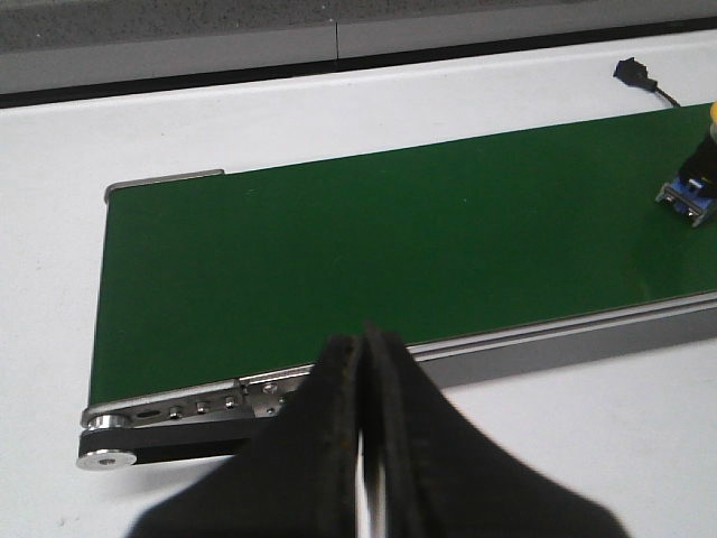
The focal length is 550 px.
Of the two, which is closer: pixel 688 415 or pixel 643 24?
pixel 688 415

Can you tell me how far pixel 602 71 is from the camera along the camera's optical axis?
0.545 metres

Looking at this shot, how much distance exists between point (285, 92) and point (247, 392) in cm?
32.5

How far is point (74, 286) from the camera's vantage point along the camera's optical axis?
15.88 inches

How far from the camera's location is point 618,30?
0.575m

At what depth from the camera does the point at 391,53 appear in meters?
0.551

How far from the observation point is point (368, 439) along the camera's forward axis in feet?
0.339

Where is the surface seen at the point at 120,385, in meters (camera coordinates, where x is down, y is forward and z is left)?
(0.073, 0.288, 0.125)

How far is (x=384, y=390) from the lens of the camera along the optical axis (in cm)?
8.7

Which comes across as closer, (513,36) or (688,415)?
(688,415)

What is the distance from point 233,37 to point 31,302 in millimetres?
280

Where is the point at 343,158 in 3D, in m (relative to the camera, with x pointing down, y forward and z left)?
(-0.060, 0.383, 0.011)

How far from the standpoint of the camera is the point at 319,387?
0.090 metres

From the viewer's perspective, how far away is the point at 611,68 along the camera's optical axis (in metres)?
0.547

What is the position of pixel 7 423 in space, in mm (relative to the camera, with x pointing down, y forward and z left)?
(112, 346, 221)

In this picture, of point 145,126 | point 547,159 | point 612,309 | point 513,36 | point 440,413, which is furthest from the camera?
point 513,36

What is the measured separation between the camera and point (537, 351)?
0.371m

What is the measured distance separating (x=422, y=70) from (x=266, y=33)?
6.15 inches

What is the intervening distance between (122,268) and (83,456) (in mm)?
109

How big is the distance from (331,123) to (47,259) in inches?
10.11

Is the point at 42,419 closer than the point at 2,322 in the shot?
Yes

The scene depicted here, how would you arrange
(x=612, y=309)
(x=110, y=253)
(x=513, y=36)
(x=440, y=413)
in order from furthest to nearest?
(x=513, y=36), (x=110, y=253), (x=612, y=309), (x=440, y=413)

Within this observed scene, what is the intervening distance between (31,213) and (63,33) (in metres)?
0.157
